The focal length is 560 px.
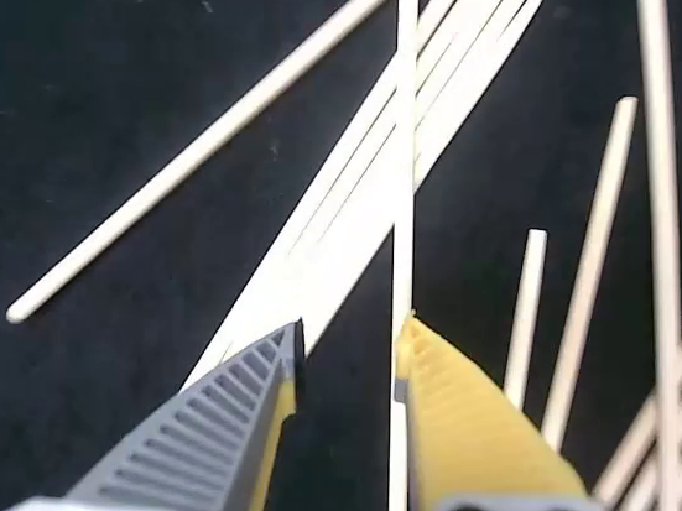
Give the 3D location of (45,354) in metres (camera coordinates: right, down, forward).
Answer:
(-0.093, 0.031, 0.177)

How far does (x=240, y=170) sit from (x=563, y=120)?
10.1 cm

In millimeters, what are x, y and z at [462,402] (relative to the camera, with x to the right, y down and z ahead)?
(22, 27, 105)

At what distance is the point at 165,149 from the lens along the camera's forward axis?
0.573 ft

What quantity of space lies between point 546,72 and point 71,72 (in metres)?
0.15

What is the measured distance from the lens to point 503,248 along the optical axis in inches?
6.95

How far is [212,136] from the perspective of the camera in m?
0.17

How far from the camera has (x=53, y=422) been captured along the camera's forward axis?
178 mm

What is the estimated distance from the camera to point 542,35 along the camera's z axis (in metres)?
0.17

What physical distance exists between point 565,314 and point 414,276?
48 millimetres

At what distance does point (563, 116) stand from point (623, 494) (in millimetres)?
119

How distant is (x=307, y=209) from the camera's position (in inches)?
6.90

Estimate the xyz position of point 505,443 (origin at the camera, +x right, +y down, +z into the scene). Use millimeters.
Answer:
(27, 31, 92)

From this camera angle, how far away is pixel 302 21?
173 mm

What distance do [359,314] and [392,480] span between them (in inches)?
2.10

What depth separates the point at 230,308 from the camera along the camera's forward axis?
6.94 inches

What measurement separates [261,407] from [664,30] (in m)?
0.16

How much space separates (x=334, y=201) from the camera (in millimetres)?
175
